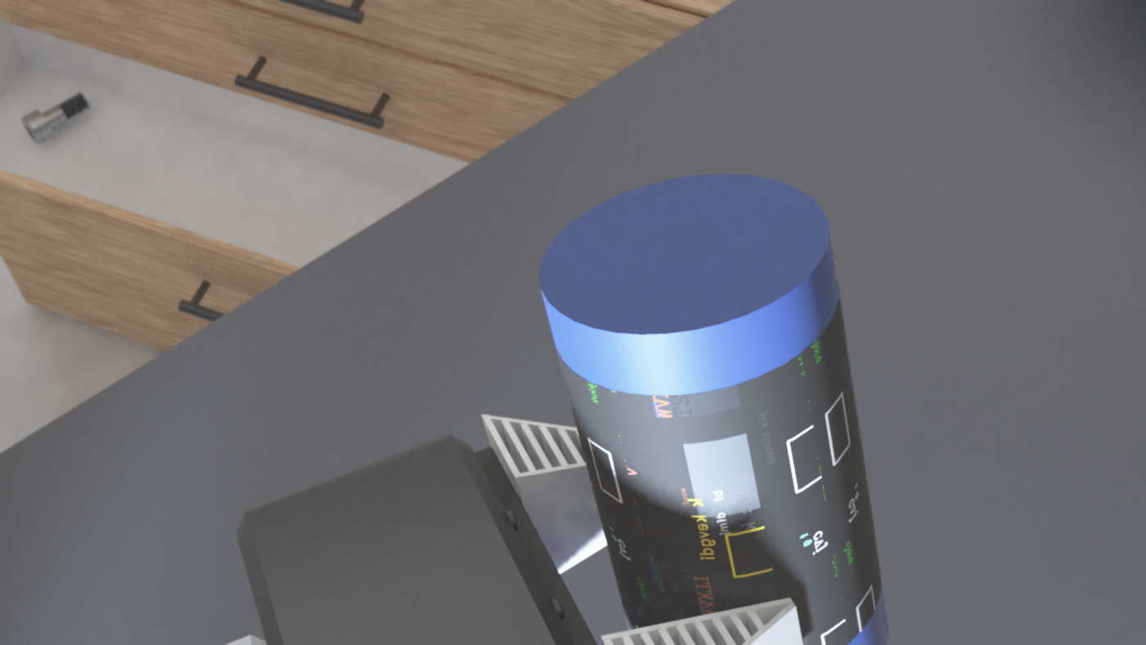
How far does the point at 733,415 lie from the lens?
0.348 metres

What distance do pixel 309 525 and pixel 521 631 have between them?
0.070 m

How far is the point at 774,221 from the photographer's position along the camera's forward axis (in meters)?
0.364

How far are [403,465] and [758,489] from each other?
0.329 feet

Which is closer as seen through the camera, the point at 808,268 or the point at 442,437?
the point at 808,268

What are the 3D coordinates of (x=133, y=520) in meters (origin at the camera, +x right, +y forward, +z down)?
(-0.203, 0.804, 0.092)

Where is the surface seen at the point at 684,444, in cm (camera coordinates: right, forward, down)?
(2.3, 35.3, 2.5)

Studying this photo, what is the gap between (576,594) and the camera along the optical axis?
30.61 inches

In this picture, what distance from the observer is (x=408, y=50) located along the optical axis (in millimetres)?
1481

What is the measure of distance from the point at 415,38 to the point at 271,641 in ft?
3.661

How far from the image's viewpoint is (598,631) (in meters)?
0.767

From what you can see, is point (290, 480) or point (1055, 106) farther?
point (1055, 106)

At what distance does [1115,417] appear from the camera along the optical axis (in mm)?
818

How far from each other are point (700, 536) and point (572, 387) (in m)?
0.041

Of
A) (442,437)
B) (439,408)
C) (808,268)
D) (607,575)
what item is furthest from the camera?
(439,408)

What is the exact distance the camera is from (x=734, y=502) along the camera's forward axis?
36.0 cm

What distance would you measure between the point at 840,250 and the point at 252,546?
52.1 cm

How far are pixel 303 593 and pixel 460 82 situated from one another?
44.11 inches

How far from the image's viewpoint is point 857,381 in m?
0.833

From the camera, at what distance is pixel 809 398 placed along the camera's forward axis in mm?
355

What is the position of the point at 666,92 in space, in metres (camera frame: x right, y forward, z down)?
(0.050, 0.936, -0.124)

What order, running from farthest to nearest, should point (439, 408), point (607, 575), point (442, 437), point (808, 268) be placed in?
point (439, 408)
point (607, 575)
point (442, 437)
point (808, 268)

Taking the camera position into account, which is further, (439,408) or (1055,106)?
(1055,106)
